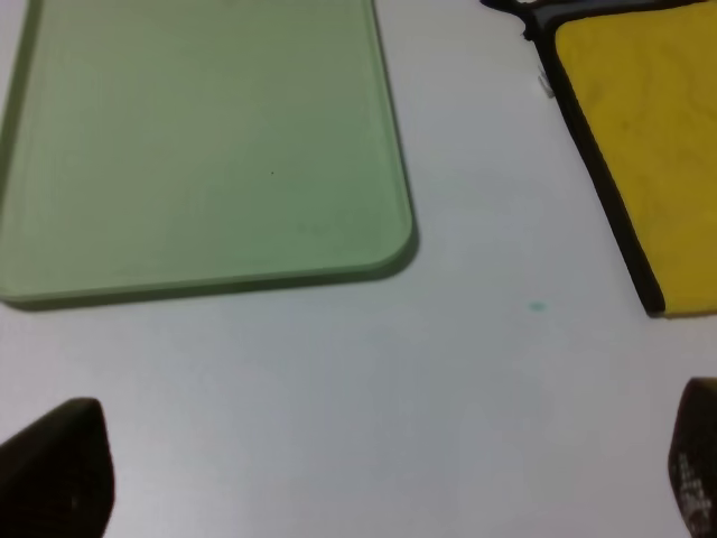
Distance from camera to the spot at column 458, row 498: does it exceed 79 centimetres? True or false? False
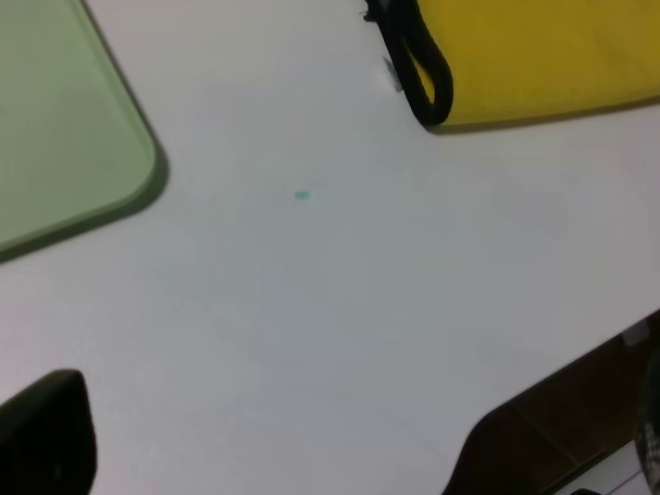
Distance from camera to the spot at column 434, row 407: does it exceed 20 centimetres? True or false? True
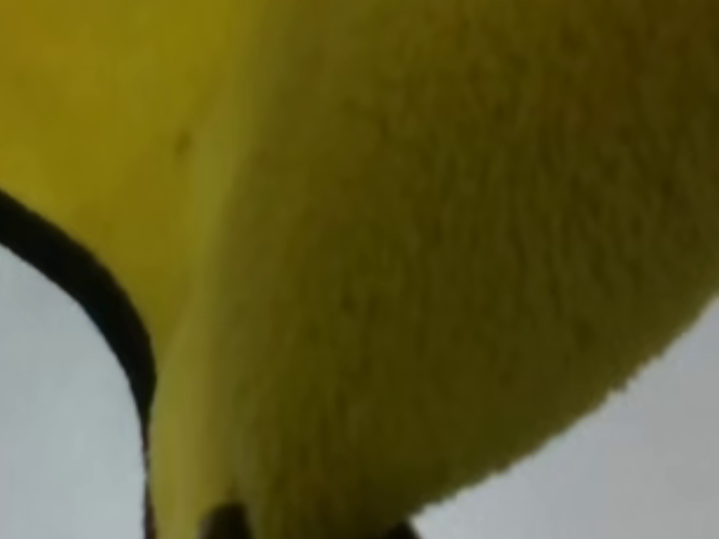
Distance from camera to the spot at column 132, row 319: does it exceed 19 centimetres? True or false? True
